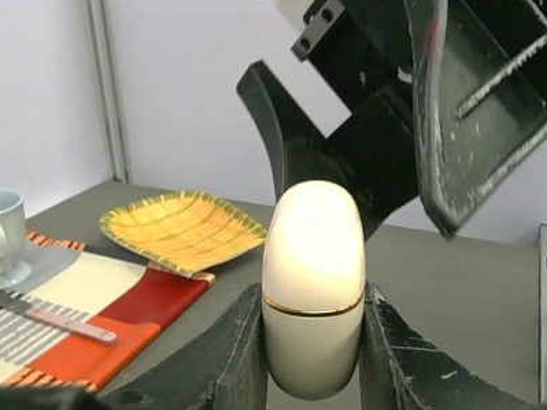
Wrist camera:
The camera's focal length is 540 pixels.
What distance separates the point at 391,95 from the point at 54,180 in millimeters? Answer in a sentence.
The vector from the point at 391,95 to the point at 54,180 has a length of 770 mm.
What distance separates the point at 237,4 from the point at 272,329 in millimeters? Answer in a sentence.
The vector from the point at 237,4 to the point at 272,329 has a length of 758 mm.
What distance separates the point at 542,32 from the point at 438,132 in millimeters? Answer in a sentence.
The vector from the point at 542,32 to the point at 438,132 has a length of 58 mm.
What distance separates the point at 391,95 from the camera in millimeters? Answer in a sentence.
From the look of it, the point at 391,95 is 235 mm from the camera.
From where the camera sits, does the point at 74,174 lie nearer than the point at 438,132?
no
